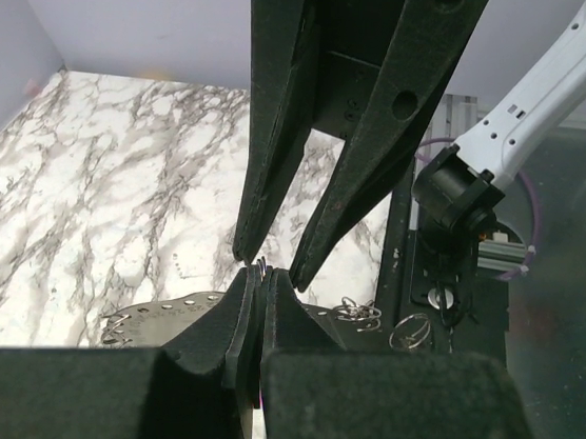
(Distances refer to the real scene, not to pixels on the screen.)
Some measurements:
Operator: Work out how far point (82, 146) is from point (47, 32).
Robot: My estimate is 30.0 cm.
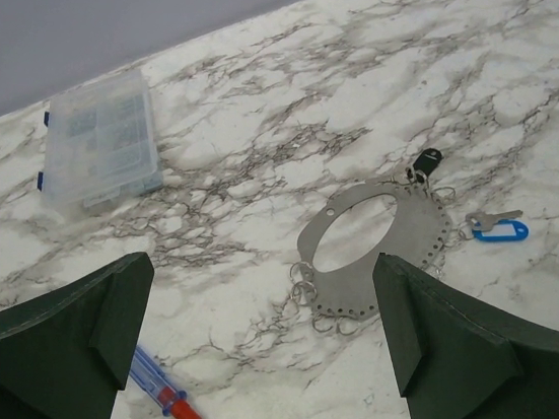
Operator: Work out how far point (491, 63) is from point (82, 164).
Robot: My estimate is 52.1 cm.
